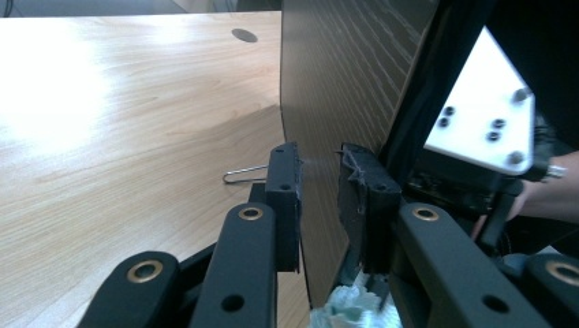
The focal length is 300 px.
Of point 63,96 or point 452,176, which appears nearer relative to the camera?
point 452,176

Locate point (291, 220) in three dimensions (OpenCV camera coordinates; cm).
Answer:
(0.1, 1.5, 8.1)

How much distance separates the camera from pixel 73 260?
0.664 ft

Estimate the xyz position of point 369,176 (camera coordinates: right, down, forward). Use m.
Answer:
(0.022, 0.004, 0.082)

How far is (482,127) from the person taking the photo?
0.133 meters

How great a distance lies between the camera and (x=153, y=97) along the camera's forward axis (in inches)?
13.48

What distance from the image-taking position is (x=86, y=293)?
0.632 feet

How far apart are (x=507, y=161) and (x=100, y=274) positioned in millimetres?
248

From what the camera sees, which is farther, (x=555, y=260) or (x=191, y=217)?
(x=191, y=217)

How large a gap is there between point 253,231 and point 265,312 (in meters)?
0.021

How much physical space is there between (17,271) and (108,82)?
0.219 m

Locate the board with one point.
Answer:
(342, 82)

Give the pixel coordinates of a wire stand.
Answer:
(245, 175)

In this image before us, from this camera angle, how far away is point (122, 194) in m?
0.248

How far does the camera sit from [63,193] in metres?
0.231

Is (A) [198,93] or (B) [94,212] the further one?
(A) [198,93]

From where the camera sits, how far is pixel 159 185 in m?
0.267

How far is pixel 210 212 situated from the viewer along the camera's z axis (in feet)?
0.877

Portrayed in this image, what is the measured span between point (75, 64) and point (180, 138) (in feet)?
0.506
